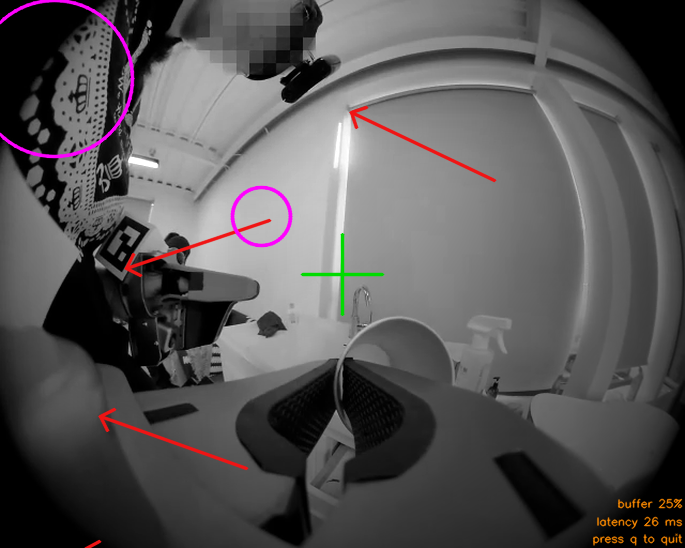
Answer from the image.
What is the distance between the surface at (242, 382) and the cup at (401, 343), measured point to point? roughly 11.5 centimetres
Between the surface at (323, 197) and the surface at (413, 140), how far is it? approx 72.4 centimetres
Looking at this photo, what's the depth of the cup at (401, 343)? It's about 12.3 centimetres away.
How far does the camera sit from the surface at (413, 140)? About 81.0 centimetres from the camera.
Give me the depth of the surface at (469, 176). I'd say 67.0 centimetres.
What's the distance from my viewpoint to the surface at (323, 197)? 95.1 centimetres or so.
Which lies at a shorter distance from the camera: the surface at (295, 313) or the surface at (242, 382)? The surface at (242, 382) is the nearer one.
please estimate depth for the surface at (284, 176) 117.5 centimetres from the camera.
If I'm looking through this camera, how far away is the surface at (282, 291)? It's 110.9 centimetres away.
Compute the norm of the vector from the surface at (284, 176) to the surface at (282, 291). Around 97.0 centimetres, point to point.
